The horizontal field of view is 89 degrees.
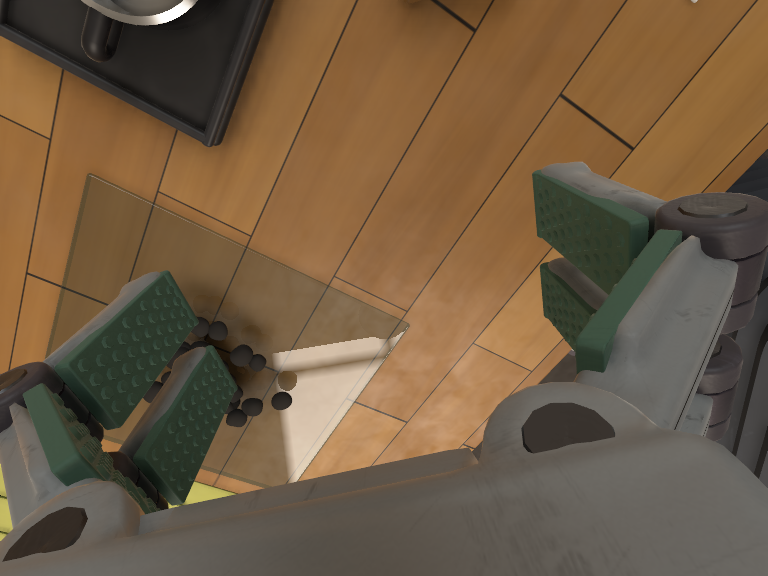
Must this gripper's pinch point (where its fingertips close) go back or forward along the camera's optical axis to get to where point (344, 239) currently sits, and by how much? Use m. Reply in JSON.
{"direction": "forward", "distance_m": 0.218}

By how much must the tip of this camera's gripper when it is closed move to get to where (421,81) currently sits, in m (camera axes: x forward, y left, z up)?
(0.161, -0.034, 0.154)

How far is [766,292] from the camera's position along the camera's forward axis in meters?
0.441

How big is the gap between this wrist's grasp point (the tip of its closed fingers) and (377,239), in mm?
224

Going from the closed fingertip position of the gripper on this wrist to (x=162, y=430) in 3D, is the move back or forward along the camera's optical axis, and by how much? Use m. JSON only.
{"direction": "back", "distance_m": 0.025}

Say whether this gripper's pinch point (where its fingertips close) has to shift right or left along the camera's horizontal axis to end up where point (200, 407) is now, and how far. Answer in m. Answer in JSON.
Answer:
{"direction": "left", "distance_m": 0.050}

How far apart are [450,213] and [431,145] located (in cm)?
5.9

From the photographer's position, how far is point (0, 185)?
31.4cm

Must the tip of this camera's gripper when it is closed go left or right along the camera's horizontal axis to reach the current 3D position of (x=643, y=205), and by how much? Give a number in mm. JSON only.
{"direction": "right", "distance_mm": 57}

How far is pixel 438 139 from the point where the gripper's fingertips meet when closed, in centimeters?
22.2

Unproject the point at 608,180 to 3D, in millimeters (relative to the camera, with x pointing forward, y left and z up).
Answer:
(92, -53, 25)

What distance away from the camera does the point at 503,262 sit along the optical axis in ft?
1.193

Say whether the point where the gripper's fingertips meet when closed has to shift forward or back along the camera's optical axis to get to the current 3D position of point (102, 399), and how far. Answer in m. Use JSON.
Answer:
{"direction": "back", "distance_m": 0.040}

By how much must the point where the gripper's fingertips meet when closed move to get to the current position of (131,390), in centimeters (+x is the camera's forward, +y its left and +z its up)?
(-3.2, 5.7, -2.4)

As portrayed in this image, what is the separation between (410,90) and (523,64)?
8.4cm

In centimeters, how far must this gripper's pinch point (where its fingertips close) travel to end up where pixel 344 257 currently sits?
23.0

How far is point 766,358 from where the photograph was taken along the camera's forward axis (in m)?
0.440

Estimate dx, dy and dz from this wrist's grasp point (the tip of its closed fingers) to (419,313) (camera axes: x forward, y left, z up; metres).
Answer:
(0.258, -0.041, -0.024)

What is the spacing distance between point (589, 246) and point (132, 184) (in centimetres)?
34.6

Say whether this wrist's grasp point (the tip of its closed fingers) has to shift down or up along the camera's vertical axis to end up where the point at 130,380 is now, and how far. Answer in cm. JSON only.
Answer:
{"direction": "down", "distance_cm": 2.1}
